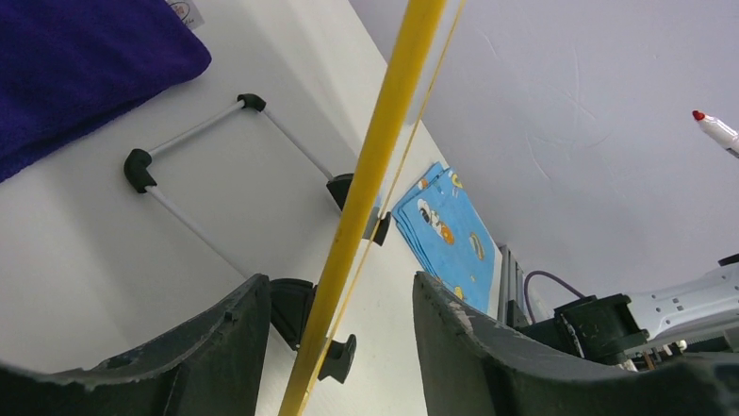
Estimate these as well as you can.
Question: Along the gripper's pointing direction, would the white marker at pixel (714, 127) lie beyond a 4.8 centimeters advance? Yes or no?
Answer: Yes.

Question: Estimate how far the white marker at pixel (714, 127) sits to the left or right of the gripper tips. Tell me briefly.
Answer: Approximately 19.5 centimeters right.

